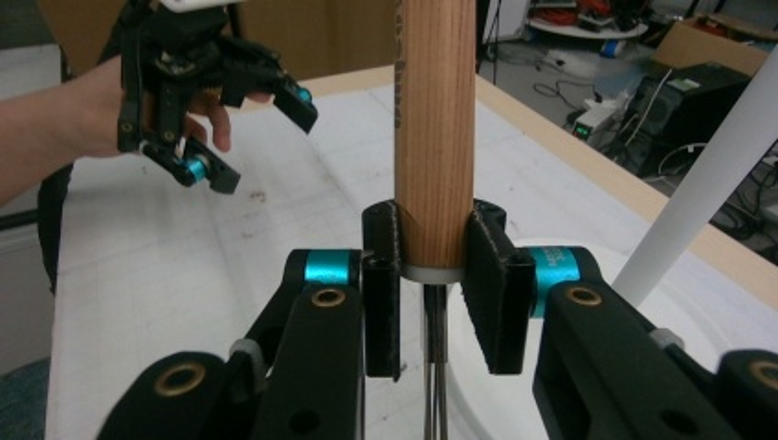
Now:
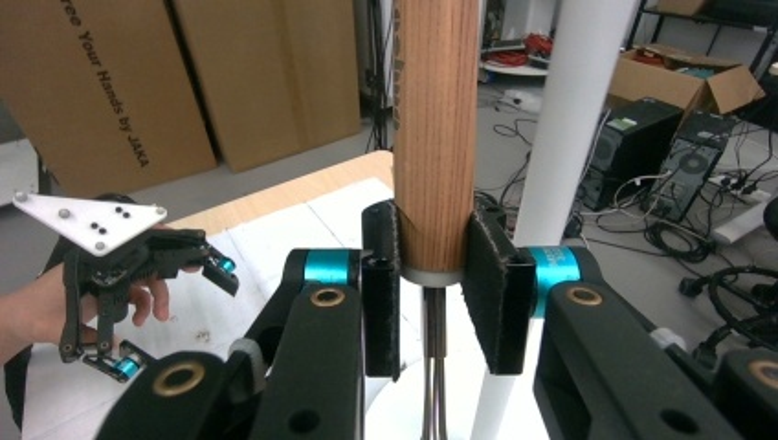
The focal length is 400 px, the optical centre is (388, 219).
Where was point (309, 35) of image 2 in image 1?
out of view
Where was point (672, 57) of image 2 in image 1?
[737, 29]
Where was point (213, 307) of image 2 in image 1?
[269, 171]
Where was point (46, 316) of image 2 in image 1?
[98, 107]
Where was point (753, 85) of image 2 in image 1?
out of view
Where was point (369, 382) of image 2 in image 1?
hidden
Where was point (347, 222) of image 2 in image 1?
hidden
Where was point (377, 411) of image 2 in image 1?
hidden
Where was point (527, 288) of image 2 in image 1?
on the gripper
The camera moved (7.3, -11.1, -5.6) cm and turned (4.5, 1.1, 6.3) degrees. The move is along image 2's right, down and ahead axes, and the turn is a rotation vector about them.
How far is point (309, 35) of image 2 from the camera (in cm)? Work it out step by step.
Match in image 1: out of view, so can't triangulate
Depth by eye ≈ 186.0 cm
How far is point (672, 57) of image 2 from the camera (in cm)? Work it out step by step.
Match in image 1: (737, 29)
Lens distortion: small
Without the rotation = (737, 29) rotated by (-4.5, -1.1, -6.3) degrees = (692, 34)
Disparity in y = 34 − 57 = -23 px
Pixels from centre = 34 − 219 = -185 px
Depth = (focal length × move down − pixels from centre × move ahead) ÷ disparity = (400 × (-11.1) − (-185) × (-5.6)) ÷ (-23) = (-4440 − 1036) ÷ (-23) = -5476 ÷ (-23) = 238.1 cm
